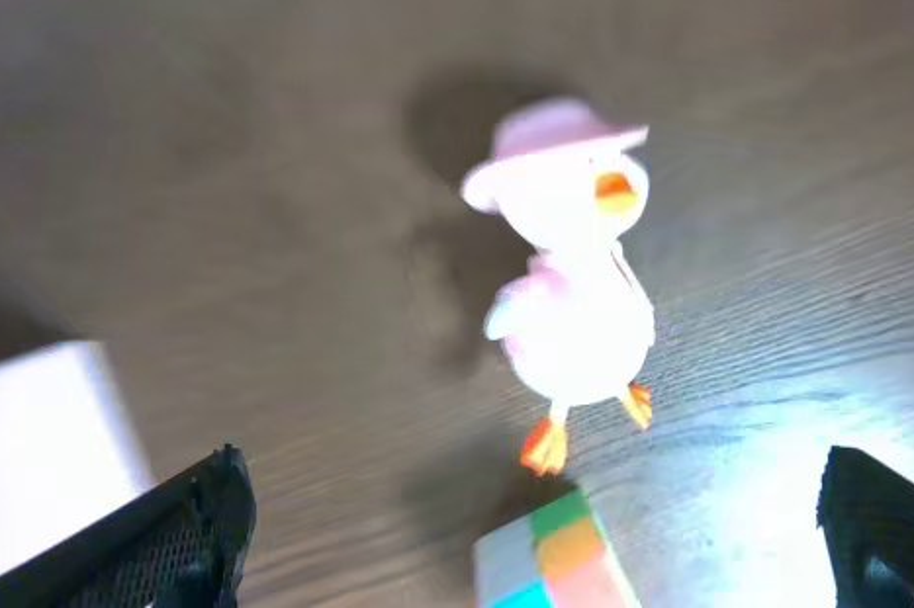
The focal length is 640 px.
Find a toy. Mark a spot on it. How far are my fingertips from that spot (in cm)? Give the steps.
Where the fingertips would meet: pixel (519, 486), depth: about 9.5 cm
Toy: pixel (562, 184), depth: about 20.2 cm
Ahead = object depth - fingertip depth = 20.2 - 9.5 = 10.7 cm
Right of the fingertips: about 1.3 cm
Down from the fingertips: about -5.7 cm
Straight-line distance = sqrt(ahead^2 + right^2 + down^2) = sqrt(10.7^2 + 1.3^2 + (-5.7)^2) = 12.2 cm
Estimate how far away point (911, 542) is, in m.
0.07
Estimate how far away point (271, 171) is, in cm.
24.2
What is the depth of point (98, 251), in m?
0.24
